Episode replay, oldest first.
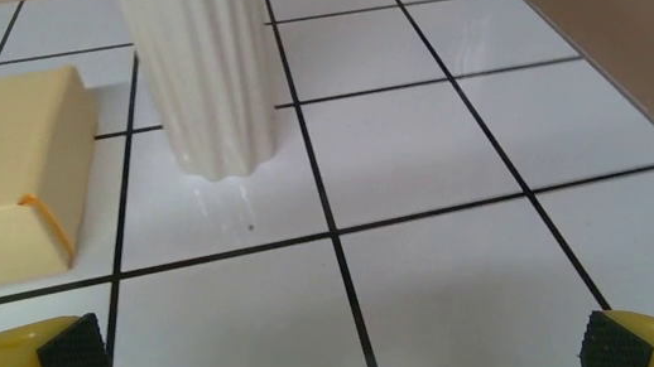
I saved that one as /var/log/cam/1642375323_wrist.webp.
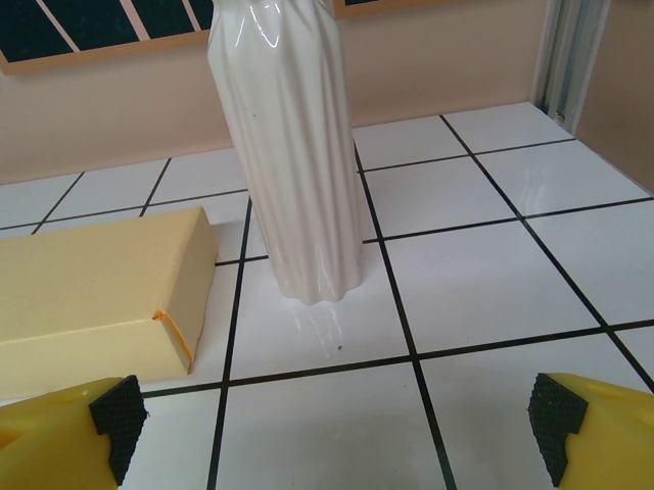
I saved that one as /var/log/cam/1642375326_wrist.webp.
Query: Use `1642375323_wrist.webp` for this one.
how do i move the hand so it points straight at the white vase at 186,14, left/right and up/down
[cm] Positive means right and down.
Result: [-5.8, -3.6]
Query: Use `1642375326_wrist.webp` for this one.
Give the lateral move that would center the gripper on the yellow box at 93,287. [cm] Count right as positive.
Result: -13.1
